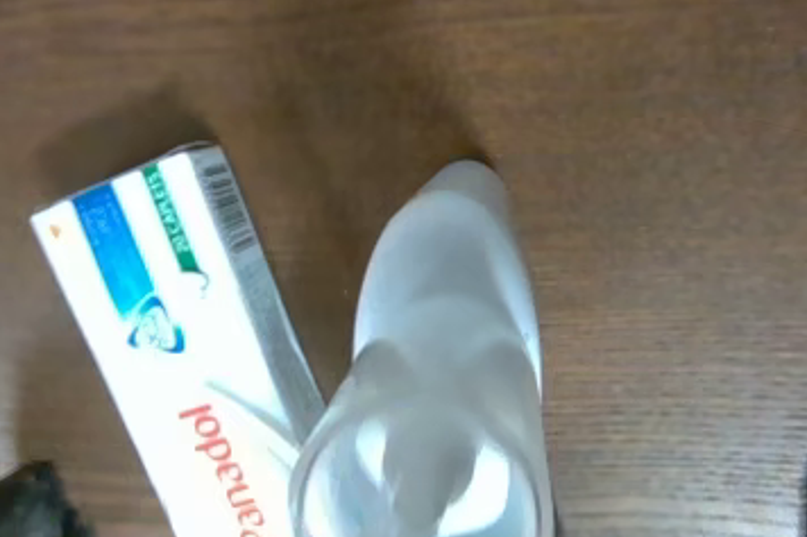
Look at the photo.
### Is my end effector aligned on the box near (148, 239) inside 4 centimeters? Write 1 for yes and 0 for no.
0

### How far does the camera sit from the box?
About 20.1 centimeters

